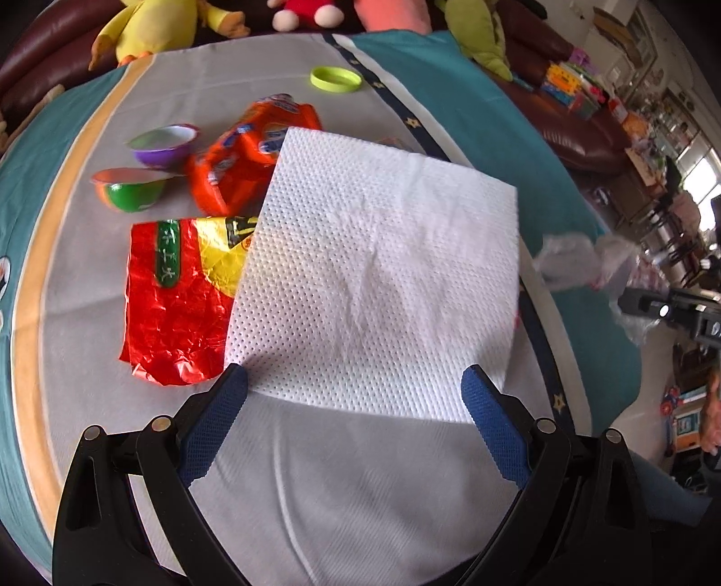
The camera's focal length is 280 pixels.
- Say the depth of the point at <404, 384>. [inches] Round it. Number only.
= 5
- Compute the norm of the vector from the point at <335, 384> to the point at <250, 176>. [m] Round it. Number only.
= 0.11
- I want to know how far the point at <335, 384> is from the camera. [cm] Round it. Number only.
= 12
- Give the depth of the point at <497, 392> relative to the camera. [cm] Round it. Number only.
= 9
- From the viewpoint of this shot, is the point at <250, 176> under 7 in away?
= Yes
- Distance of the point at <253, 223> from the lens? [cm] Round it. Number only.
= 12
